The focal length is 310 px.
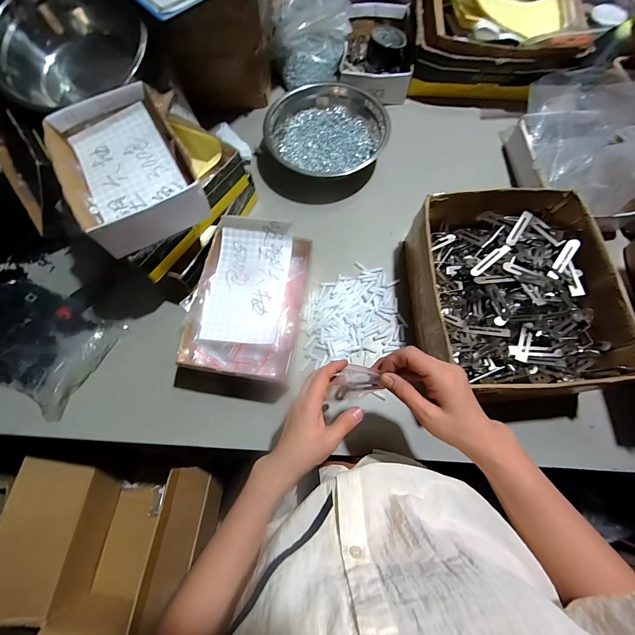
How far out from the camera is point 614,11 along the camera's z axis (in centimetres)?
63.3

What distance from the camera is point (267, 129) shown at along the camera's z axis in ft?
2.047

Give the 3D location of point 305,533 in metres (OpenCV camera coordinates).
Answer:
(-0.012, 0.202, 0.294)

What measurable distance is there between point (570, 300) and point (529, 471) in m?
0.302

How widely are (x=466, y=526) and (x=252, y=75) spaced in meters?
0.863

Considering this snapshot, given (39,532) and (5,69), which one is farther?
(39,532)

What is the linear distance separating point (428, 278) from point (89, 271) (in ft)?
1.982

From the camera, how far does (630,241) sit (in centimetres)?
59.5

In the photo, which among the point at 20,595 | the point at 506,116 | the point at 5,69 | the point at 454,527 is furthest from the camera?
the point at 506,116

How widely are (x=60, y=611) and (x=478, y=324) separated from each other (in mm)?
894

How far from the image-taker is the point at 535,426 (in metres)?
0.548

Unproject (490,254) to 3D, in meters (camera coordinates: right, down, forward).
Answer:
(0.294, -0.108, 0.543)

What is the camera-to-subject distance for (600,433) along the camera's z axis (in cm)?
50.7

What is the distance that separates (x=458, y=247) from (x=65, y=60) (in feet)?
2.482

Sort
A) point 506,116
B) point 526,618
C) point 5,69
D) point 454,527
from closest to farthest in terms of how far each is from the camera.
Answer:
point 526,618
point 454,527
point 5,69
point 506,116

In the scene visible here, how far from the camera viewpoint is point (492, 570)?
22.5 cm

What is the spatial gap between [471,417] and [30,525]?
0.771 meters

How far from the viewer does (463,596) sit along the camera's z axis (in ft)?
0.678

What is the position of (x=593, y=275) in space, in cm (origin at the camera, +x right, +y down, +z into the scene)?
(41.9, -6.3, 48.9)

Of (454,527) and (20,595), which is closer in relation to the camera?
(454,527)

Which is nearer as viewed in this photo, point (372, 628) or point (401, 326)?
point (372, 628)

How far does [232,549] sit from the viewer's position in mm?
340

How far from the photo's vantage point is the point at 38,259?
59.7cm
